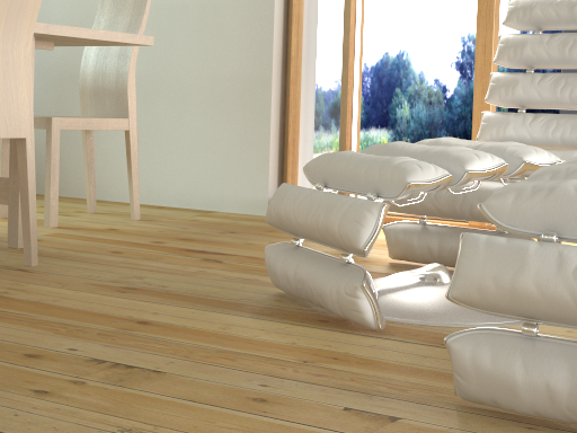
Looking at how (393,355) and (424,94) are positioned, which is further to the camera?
(424,94)

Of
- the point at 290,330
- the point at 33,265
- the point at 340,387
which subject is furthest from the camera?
the point at 33,265

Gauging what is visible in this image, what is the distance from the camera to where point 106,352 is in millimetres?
2048

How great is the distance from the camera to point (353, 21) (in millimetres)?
3766

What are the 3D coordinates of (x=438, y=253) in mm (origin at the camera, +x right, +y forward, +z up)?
(476, 3167, -115)

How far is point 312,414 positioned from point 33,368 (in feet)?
1.87

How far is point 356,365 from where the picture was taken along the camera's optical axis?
6.56 feet

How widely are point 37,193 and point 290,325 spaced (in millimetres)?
3338

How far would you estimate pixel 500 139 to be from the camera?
3662 mm

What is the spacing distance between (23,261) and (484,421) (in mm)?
1887

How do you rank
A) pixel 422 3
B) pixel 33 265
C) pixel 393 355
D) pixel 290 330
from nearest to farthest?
pixel 393 355, pixel 290 330, pixel 33 265, pixel 422 3

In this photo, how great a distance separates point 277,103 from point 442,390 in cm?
295

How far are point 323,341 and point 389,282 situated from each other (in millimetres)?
416

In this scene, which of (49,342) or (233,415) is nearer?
(233,415)

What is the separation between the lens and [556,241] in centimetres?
167

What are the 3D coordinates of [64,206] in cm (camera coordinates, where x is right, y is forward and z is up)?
(-106, 478, 5)

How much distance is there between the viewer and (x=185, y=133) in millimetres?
4859

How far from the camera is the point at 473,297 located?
166 cm

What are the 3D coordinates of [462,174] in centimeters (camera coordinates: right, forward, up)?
(41, 233, 10)

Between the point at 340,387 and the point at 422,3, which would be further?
the point at 422,3

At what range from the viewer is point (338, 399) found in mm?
1767

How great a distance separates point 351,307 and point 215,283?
2.25 feet

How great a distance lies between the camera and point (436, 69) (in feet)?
85.4
